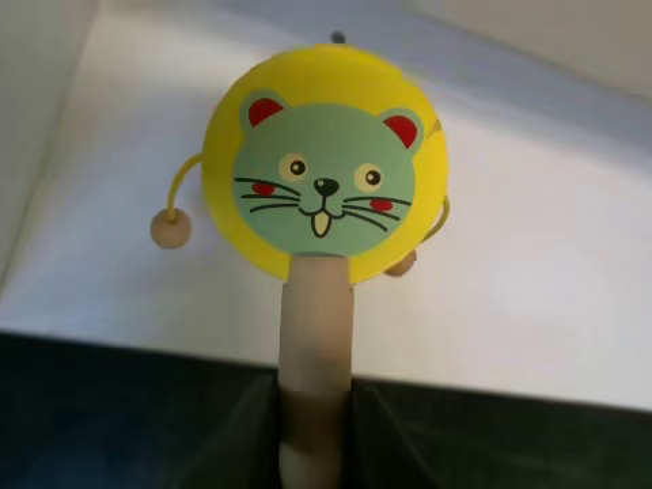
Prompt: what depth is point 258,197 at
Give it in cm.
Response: 8.2 cm

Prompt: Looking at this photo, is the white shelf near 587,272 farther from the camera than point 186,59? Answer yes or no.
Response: Yes

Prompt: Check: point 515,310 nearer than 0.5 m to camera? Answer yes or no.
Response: Yes

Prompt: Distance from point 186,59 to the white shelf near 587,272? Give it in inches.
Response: 9.2 in

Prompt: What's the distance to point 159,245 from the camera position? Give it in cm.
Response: 17.2 cm

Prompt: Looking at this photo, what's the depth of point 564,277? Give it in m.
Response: 0.240 m

